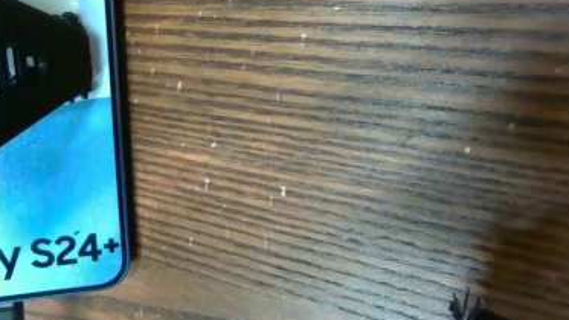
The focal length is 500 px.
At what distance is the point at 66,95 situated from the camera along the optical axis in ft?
0.398

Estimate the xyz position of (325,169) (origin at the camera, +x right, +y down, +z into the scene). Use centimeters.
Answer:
(0.9, 0.2, 11.9)

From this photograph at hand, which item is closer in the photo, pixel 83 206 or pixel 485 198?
pixel 485 198

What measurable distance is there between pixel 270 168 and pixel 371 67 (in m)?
0.035

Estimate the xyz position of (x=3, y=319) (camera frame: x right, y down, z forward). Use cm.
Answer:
(-8.5, 4.9, 14.1)

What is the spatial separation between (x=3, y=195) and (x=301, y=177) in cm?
8.6

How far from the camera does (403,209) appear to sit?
0.375 feet

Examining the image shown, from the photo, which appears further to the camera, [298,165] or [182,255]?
[182,255]

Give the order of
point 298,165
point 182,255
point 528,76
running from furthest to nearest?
point 182,255, point 298,165, point 528,76

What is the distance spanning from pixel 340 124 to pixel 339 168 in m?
0.010

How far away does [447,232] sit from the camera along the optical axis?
0.366ft

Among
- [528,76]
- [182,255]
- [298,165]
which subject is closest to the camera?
[528,76]

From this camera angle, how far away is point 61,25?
0.384 feet

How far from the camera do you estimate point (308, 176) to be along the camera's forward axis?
121 millimetres

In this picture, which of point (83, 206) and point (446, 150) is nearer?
point (446, 150)

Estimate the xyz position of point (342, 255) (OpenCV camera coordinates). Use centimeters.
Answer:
(1.4, 2.3, 12.2)

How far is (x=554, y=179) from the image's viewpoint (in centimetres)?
10.2

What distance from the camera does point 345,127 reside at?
11.5 centimetres

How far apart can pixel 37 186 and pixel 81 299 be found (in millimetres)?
50

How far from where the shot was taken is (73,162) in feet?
0.444

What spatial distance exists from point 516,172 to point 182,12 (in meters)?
0.085

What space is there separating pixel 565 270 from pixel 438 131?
1.42 inches

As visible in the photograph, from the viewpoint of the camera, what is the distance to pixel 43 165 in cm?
13.4
